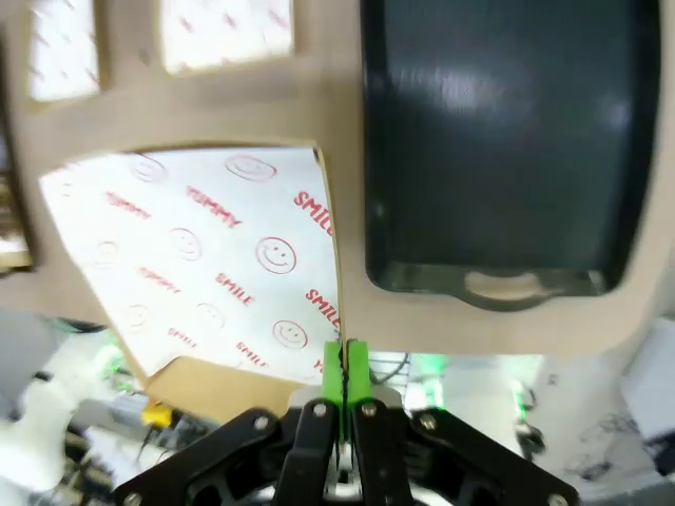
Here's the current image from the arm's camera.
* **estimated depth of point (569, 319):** 40.1 cm
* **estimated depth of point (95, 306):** 49.0 cm
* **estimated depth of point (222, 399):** 17.9 cm
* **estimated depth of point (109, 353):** 69.8 cm
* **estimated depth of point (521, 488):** 6.8 cm
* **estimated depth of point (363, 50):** 27.1 cm
